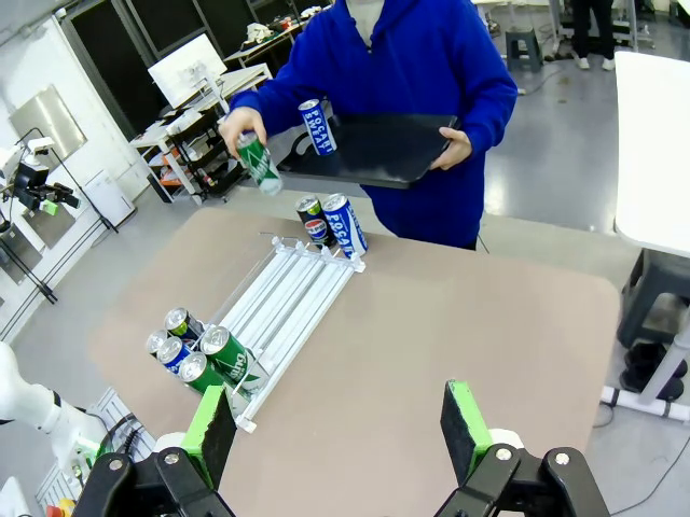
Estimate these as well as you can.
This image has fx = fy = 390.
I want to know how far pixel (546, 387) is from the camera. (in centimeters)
Looks like 48.5 centimeters.
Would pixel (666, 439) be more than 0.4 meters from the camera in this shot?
Yes
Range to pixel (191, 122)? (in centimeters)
The camera is 287.7 centimeters from pixel (191, 122).
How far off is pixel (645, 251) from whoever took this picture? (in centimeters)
116.0 centimeters.
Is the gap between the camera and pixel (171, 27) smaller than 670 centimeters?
Yes
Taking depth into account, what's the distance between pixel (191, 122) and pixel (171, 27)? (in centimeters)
Estimated: 222.7 centimeters.
